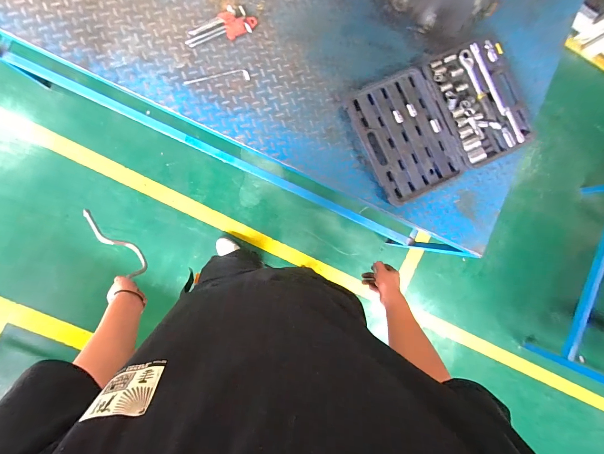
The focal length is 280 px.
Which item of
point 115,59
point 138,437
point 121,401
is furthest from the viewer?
point 115,59

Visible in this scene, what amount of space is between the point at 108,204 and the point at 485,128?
1686mm

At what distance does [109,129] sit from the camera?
4.595ft

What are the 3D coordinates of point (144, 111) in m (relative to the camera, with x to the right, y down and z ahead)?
(-0.844, -0.617, 1.478)

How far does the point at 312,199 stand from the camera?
5.275ft

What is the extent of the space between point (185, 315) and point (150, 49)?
32.89 inches

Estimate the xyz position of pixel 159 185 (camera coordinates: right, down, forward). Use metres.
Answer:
(-0.783, -0.227, 1.524)

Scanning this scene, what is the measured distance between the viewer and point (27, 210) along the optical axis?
1.406m

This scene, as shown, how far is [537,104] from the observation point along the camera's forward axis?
0.939 meters

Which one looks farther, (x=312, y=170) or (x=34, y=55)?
(x=34, y=55)

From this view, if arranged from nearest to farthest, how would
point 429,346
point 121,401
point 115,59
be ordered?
point 121,401 < point 429,346 < point 115,59

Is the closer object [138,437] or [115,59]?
[138,437]

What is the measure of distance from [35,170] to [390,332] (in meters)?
1.816

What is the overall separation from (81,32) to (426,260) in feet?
6.229

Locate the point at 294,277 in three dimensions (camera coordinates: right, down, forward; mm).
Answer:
(-14, 94, 519)

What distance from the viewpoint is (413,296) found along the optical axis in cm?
187.1

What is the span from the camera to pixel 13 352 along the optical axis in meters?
1.379

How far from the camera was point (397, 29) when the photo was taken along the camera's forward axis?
35.31 inches

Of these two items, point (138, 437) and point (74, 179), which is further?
point (74, 179)

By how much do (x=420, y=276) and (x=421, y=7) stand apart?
1.524 metres

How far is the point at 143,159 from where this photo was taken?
1.460 metres

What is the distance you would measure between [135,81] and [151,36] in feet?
0.462

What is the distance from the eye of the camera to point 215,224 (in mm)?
1514
